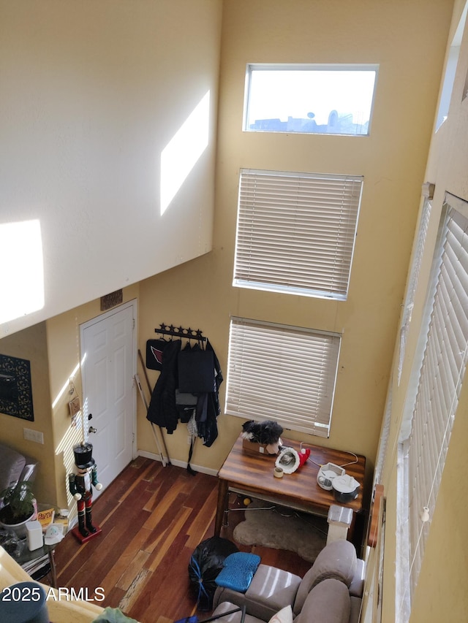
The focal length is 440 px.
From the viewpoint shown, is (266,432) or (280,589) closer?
(280,589)

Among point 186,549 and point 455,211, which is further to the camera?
point 186,549

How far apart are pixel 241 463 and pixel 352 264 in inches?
84.0

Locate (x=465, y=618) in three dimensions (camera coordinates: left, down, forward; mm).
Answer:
(-267, 355, 509)

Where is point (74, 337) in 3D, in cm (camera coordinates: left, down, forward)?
(139, 23, 383)

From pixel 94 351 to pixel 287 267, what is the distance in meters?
2.00

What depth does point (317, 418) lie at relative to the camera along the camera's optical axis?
448cm

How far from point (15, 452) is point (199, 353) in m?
1.89

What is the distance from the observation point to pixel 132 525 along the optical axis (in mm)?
4195

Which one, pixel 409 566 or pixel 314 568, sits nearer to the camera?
pixel 409 566

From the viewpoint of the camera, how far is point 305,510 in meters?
3.94

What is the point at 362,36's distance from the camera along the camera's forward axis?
3.54 meters

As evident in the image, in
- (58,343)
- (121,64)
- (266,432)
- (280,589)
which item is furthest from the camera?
(266,432)

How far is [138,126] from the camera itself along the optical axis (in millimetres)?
2797

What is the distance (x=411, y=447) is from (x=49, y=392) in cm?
293

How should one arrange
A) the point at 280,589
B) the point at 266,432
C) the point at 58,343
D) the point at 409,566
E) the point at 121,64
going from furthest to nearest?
the point at 266,432
the point at 58,343
the point at 280,589
the point at 121,64
the point at 409,566

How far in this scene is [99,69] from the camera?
7.70ft

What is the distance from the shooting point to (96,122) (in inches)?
94.5

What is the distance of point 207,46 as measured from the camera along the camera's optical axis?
3.64 metres

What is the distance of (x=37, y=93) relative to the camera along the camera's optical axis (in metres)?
1.98

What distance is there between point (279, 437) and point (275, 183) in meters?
2.48

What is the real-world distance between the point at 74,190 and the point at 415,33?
294 cm

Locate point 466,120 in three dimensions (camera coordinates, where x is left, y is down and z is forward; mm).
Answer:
(-656, -539, 1240)
